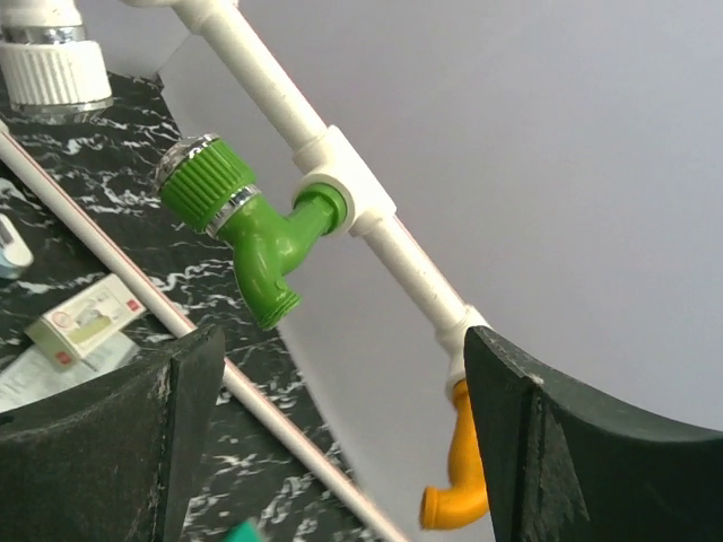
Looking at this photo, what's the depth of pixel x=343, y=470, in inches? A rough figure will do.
Roughly 30 inches.
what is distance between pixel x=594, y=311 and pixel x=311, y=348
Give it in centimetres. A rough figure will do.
Roughly 43 centimetres.
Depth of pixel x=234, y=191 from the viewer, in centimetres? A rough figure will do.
Roughly 20 centimetres.
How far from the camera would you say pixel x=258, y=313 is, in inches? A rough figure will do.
Roughly 8 inches.
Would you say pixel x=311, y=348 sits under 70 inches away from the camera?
Yes.
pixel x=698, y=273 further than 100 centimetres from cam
No.
